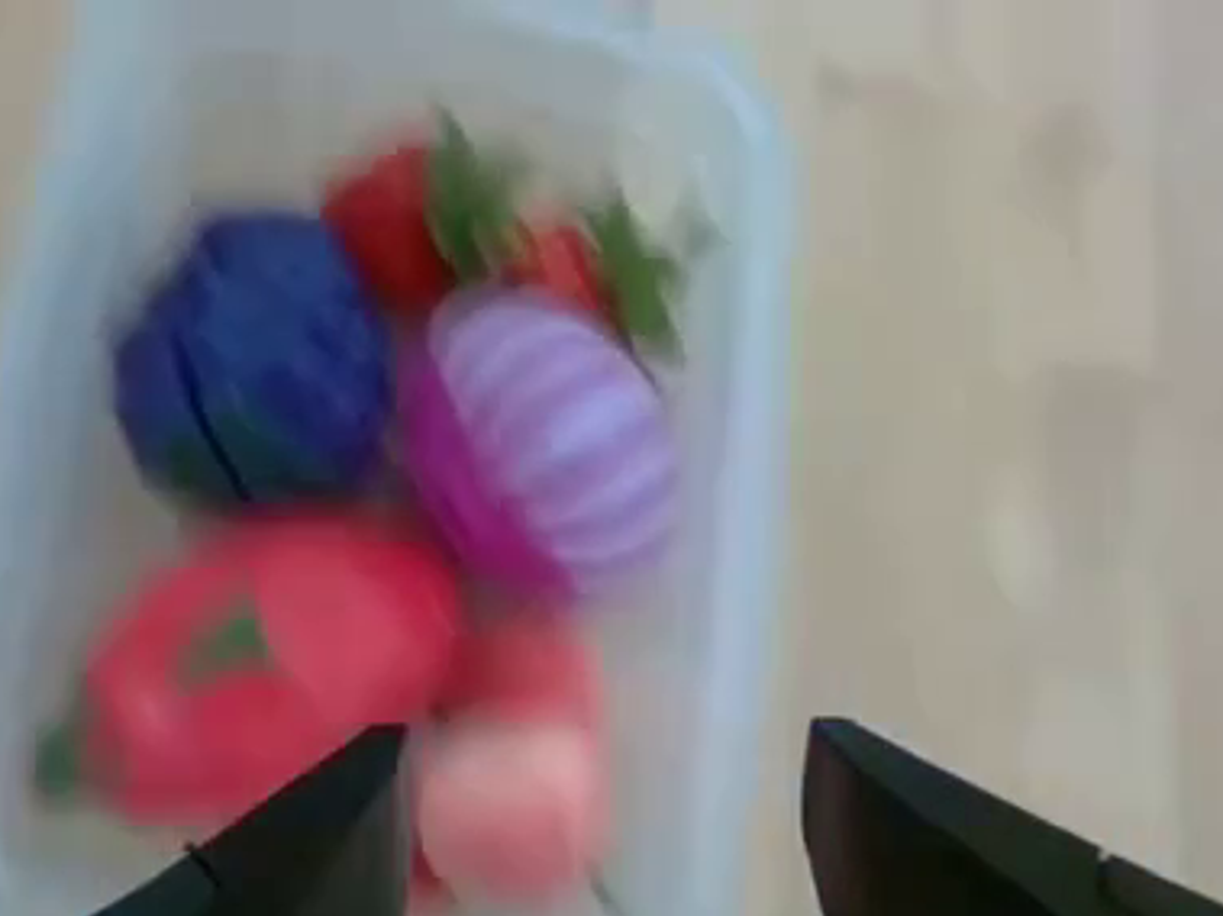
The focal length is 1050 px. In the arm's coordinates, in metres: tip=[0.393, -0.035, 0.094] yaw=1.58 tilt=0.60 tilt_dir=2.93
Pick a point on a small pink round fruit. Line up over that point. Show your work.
Small pink round fruit: pixel (511, 775)
Going straight down, the gripper lands at: (516, 785)
Error right in the picture ≈ -0.001 m
Error up in the picture ≈ 0.002 m
Picture right, in the arm's axes = (cos(yaw), sin(yaw)) = (cos(1.58), sin(1.58)) = (-0.009, 1.000)
Picture up, in the arm's axes = (-sin(yaw), cos(yaw)) = (-1.000, -0.009)
Move = error right * picture right + error up * picture up = -0.001 * (-0.009, 1.000) + 0.002 * (-1.000, -0.009) = (-0.002, -0.001) m
New position = tip + move = (0.393, -0.035) + (-0.002, -0.001) = (0.391, -0.036) m
Length of the move = sqrt((-0.002)^2 + (-0.001)^2) = 0.002 m
Lined up before moving (within 0.02 m)? 0.002 < 0.02, so yes
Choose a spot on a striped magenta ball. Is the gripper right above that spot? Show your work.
Striped magenta ball: pixel (540, 453)
Going straight down, the gripper lands at: (516, 785)
Error right in the picture ≈ 0.003 m
Error up in the picture ≈ 0.053 m
Picture right, in the arm's axes = (cos(yaw), sin(yaw)) = (cos(1.58), sin(1.58)) = (-0.009, 1.000)
Picture up, in the arm's axes = (-sin(yaw), cos(yaw)) = (-1.000, -0.009)
Move = error right * picture right + error up * picture up = 0.003 * (-0.009, 1.000) + 0.053 * (-1.000, -0.009) = (-0.053, 0.003) m
New position = tip + move = (0.393, -0.035) + (-0.053, 0.003) = (0.340, -0.032) m
Length of the move = sqrt((-0.053)^2 + 0.003^2) = 0.053 m
Lined up (within 0.02 m)? 0.053 >= 0.02, so no
